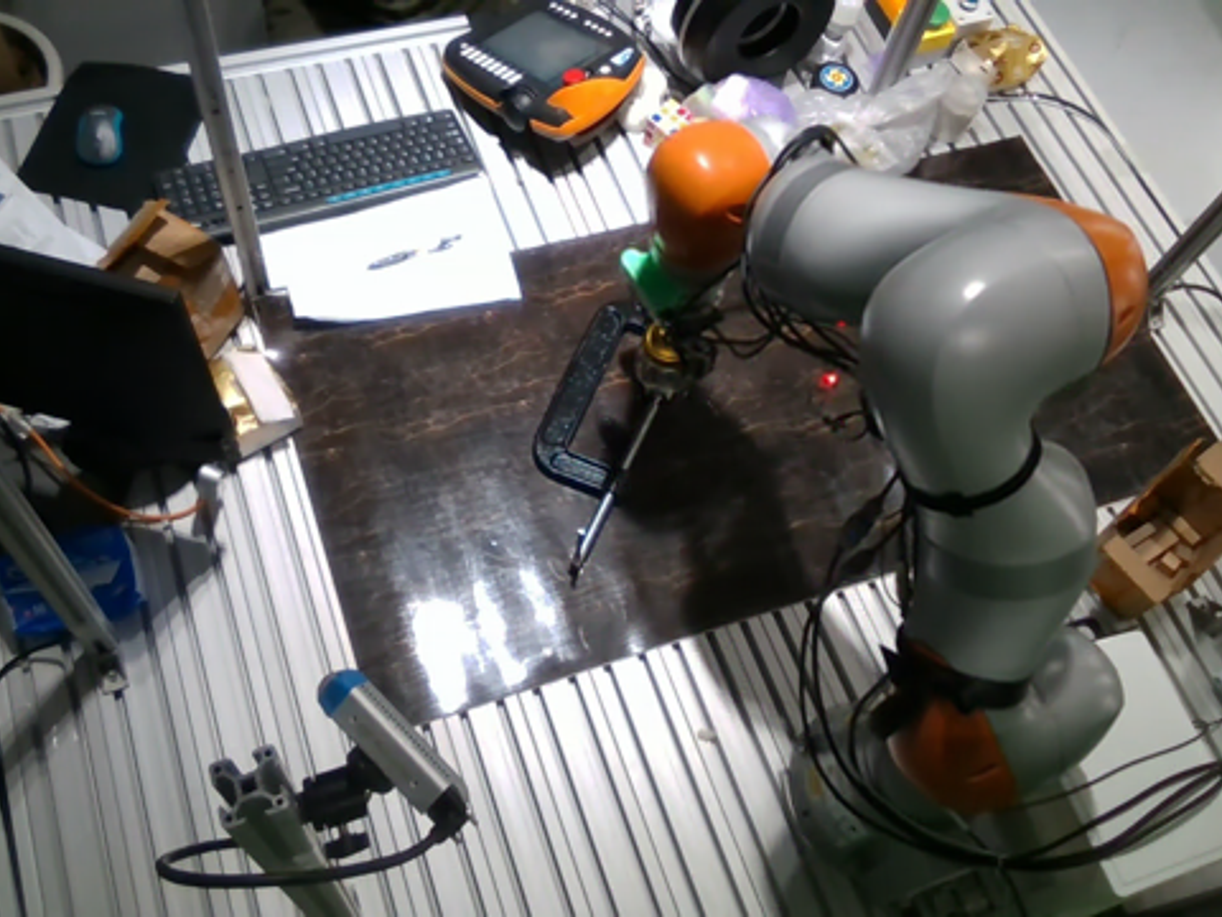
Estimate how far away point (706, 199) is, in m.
1.077
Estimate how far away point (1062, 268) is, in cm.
77.9
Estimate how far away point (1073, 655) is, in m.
1.001
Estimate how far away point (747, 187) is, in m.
1.087
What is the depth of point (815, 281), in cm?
94.0
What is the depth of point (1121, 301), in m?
0.798
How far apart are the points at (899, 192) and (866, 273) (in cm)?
6.9
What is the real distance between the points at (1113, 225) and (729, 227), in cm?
37.1
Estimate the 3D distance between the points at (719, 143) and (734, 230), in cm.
8.2
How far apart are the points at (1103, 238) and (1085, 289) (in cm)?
4.9
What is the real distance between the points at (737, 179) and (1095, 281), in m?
0.385
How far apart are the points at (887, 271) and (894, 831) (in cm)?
58.0
